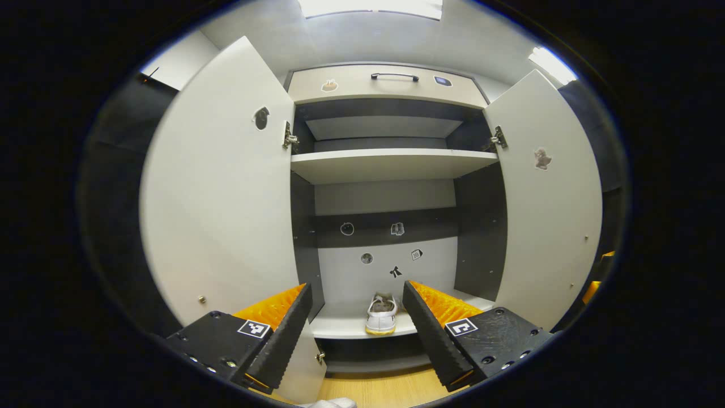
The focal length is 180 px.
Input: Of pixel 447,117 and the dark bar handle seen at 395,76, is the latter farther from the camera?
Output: no
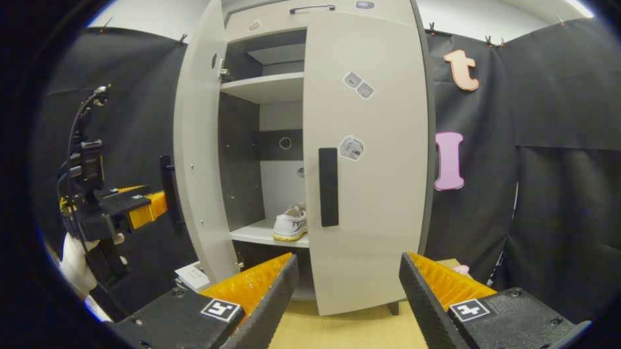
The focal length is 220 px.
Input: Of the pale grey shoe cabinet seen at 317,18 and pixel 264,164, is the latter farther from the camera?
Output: yes
